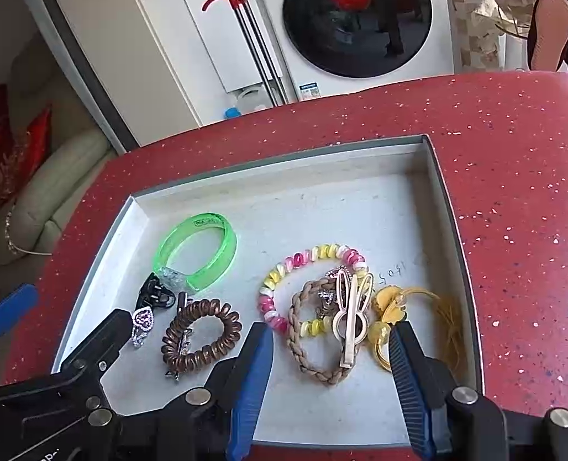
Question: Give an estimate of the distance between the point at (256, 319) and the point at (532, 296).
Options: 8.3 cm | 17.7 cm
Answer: 17.7 cm

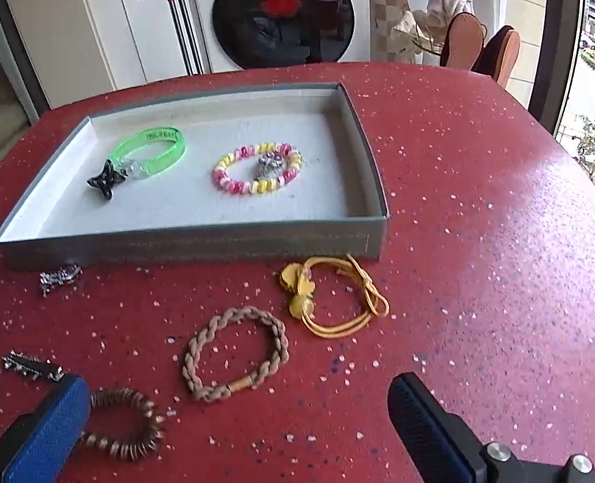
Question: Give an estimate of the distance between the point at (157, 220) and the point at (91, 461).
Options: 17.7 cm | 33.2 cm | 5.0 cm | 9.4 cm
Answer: 17.7 cm

